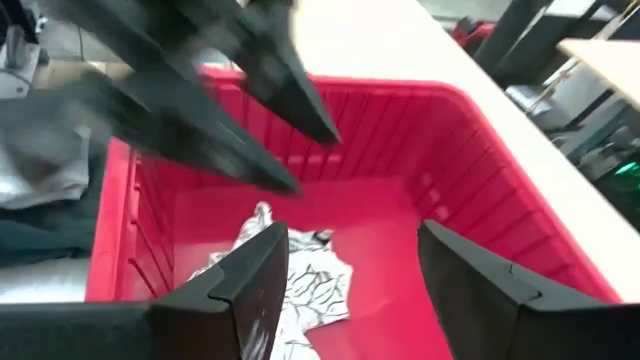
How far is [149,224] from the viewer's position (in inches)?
11.35

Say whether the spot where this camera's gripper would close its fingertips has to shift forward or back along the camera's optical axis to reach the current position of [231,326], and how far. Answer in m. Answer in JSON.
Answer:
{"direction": "back", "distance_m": 0.050}

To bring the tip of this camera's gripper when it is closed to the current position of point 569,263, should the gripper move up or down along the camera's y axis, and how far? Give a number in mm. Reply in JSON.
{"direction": "down", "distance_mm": 63}

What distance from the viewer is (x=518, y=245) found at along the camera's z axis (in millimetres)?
370

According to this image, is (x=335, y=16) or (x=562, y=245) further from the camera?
(x=335, y=16)

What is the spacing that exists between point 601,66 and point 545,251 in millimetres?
1301

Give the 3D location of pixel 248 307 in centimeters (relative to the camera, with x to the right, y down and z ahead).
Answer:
(-1.5, 2.6, 6.7)

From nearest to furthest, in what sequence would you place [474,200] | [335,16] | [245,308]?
[245,308], [474,200], [335,16]

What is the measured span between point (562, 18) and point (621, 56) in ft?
1.740

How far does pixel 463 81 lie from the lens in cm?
87.4

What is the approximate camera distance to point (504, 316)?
0.207ft

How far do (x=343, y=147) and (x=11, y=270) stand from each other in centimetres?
43.5

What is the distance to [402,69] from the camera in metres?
0.821

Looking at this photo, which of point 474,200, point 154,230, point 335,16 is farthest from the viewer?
point 335,16

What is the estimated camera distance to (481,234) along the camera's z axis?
0.421 metres

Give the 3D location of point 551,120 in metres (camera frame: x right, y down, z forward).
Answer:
(1.511, -0.402, 2.109)

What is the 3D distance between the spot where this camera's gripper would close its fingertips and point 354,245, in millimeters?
376

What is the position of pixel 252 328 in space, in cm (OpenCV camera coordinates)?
(-1.5, 3.3, 7.1)

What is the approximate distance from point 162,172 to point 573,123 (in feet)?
8.633

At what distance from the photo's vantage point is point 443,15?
9.555ft

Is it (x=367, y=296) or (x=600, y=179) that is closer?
(x=367, y=296)

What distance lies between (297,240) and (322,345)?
0.447 feet

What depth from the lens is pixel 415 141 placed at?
0.514 m

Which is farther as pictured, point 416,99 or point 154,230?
point 416,99

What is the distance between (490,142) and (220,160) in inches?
14.05

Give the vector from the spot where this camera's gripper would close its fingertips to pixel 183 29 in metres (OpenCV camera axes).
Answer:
(-0.078, -0.092, 0.046)

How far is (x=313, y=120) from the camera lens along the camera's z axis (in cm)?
20.9
